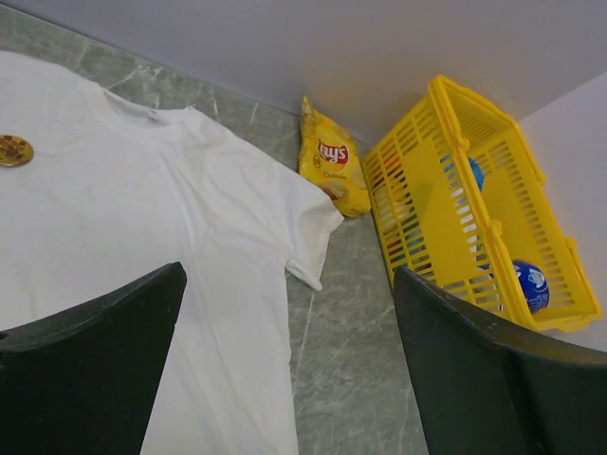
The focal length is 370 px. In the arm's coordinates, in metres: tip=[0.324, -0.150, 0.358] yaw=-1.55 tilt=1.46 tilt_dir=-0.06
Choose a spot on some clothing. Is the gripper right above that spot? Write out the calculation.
Clothing: pixel (131, 189)
Going straight down, the gripper lands at: (101, 382)
Offset right in the picture ≈ -0.030 m, ignoring height (the point only appears right of the landing spot because of the viewpoint)
Offset up in the picture ≈ 0.236 m
Picture right, in the arm's axes = (cos(yaw), sin(yaw)) = (cos(-1.55), sin(-1.55)) = (0.021, -1.000)
Picture up, in the arm's axes = (-sin(yaw), cos(yaw)) = (1.000, 0.021)
Move = offset right × picture right + offset up × picture up = -0.030 × (0.021, -1.000) + 0.236 × (1.000, 0.021) = (0.235, 0.035) m
Target = tip + move = (0.324, -0.150) + (0.235, 0.035) = (0.559, -0.115) m
Distance to move = √(0.235² + 0.035²) = 0.238 m
Lined up (within 0.02 m)? 0.238 ≥ 0.02, so no
